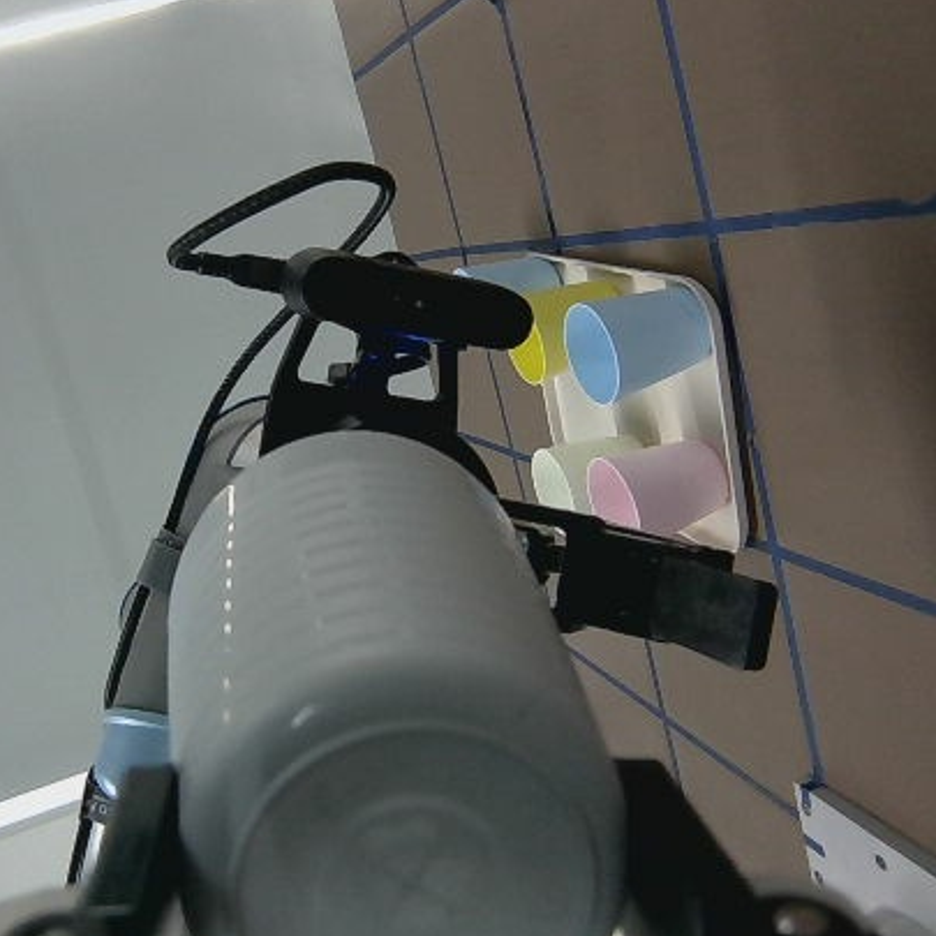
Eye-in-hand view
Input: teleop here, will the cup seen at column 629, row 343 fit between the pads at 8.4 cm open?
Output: Yes
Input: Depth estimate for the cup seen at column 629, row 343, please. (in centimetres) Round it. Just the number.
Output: 74
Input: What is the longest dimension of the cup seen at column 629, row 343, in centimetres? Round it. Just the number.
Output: 10
